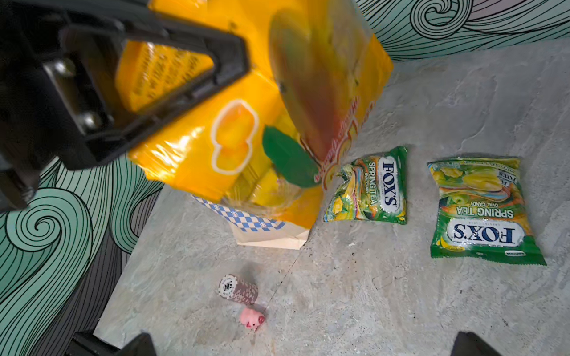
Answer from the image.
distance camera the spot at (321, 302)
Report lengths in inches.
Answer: 20.0 inches
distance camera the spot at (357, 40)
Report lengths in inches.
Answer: 6.6 inches
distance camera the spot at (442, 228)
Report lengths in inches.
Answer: 17.0 inches
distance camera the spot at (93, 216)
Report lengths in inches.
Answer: 30.9 inches
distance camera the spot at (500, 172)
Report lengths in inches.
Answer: 17.1 inches
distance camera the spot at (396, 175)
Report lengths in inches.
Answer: 20.4 inches
